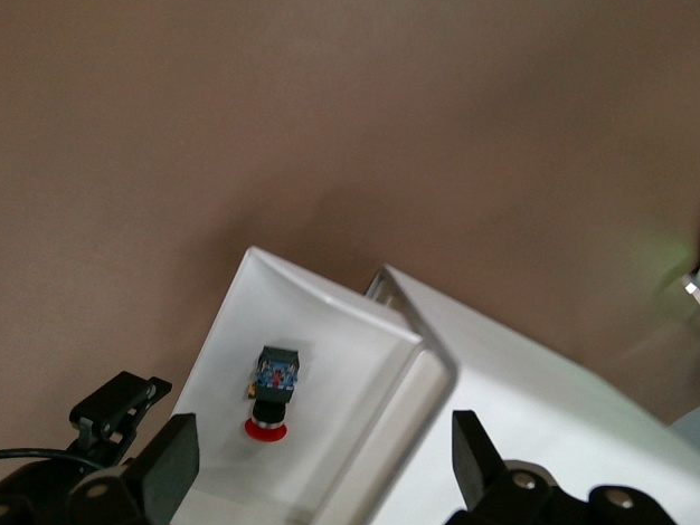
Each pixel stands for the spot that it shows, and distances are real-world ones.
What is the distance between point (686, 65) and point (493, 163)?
26.1cm

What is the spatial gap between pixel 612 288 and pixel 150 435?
2.144ft

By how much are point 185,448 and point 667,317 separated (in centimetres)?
69.3

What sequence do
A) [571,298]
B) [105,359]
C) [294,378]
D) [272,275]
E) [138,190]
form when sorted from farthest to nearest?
[571,298] → [105,359] → [138,190] → [294,378] → [272,275]

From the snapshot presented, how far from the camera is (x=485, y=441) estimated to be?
0.125 meters

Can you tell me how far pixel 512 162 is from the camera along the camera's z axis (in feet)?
1.717

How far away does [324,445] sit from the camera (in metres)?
0.423

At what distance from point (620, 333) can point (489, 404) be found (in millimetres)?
429

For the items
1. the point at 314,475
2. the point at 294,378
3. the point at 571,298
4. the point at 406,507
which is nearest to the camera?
the point at 406,507

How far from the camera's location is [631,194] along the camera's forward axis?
55.3 cm

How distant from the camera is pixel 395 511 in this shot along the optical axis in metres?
0.312

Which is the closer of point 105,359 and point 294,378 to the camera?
point 294,378

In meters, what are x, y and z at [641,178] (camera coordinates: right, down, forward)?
(0.375, -0.109, 0.548)

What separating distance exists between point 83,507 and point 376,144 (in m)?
0.456

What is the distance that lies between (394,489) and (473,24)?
1.550 ft

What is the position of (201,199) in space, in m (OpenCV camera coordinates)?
(-0.170, -0.073, 0.497)

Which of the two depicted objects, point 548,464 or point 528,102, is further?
point 528,102

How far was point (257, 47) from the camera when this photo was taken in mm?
461

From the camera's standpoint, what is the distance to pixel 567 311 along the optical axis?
0.589 m

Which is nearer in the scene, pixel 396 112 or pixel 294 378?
pixel 294 378

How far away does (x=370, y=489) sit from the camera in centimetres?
32.8

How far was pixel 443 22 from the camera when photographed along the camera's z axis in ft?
1.552

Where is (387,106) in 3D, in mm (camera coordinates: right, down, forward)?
(43, -177, 491)
